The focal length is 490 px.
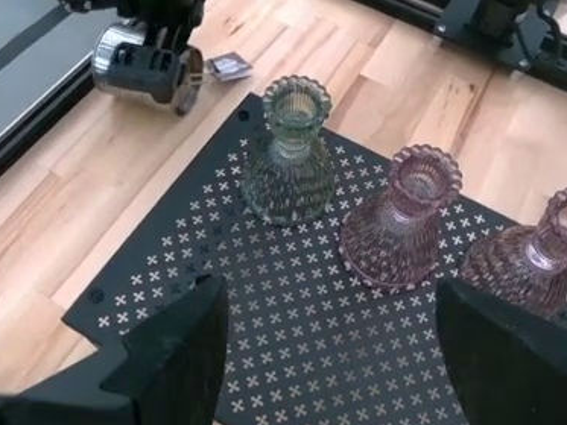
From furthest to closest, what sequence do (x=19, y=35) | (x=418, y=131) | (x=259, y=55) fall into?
(x=19, y=35) → (x=259, y=55) → (x=418, y=131)

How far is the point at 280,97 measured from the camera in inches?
11.28

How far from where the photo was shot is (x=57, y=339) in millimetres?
427

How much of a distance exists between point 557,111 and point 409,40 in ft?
0.653

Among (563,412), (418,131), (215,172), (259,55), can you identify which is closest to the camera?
(563,412)

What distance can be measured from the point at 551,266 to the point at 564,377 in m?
0.232

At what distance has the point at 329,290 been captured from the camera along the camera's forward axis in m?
0.317

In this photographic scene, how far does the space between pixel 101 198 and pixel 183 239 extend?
20.6 centimetres

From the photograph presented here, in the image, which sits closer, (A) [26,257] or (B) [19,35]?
(A) [26,257]

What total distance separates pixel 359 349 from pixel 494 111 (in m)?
0.399

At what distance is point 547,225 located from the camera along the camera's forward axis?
0.257 metres

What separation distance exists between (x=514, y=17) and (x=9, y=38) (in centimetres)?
184.7

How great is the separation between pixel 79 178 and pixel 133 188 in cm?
5.7

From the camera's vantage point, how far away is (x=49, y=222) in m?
0.481

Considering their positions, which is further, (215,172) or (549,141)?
(549,141)

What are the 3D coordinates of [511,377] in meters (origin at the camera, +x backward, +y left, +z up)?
(-0.076, -0.036, -0.026)

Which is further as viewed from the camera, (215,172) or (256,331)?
(215,172)

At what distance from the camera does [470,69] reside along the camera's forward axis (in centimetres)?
60.7

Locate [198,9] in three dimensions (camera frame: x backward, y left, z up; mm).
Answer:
(-449, 77, 184)

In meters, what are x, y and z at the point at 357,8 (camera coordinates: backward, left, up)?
(-0.653, -0.099, 0.272)

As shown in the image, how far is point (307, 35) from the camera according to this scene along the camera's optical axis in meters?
0.623

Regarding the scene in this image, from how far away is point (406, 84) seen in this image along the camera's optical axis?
589mm

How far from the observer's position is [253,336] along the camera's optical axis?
0.983 feet
